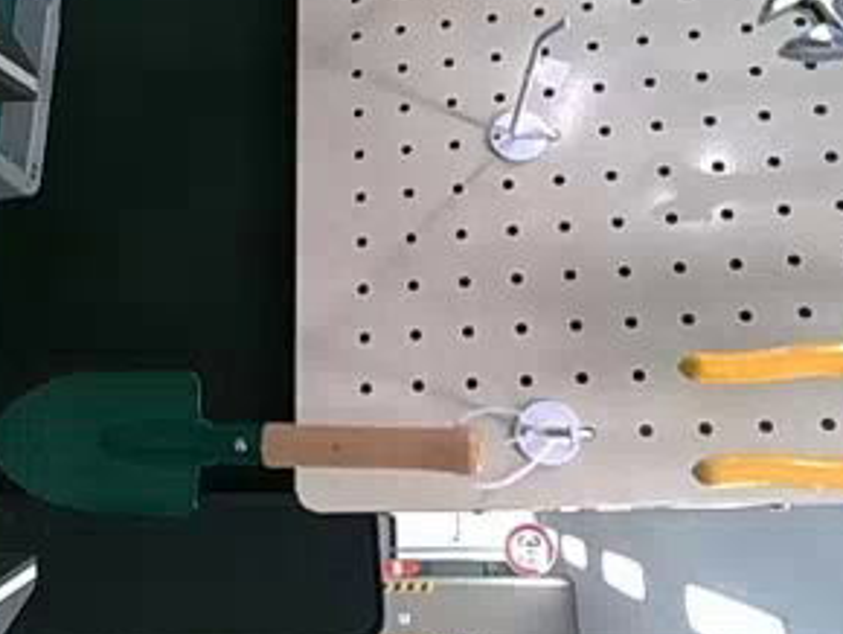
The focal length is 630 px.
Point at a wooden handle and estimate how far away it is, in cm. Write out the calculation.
Position in the image: (370, 449)
Edges: (262, 447), (480, 450)
Size in pixels = sqrt((480 - 262)^2 + (450 - 447)^2) = 218 px
True size: about 8.8 cm
Depth = focal length * true size / size in pixels = 630 * 8.8 / 218 = 25.4 cm
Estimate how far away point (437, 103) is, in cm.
38.6
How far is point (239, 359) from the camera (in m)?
0.387
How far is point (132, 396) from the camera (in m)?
0.272
